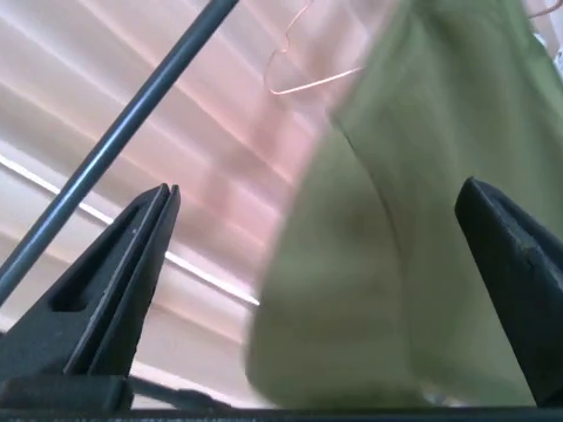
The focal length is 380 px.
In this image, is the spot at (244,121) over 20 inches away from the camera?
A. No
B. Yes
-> B.
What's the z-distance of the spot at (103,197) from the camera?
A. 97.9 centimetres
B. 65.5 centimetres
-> B.
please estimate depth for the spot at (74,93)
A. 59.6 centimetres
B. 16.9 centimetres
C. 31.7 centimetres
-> A.
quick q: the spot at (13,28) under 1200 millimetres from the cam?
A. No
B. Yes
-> B.
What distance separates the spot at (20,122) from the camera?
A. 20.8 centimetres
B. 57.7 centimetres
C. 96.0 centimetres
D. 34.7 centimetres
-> B.
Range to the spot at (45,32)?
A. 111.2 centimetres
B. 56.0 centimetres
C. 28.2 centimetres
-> B.
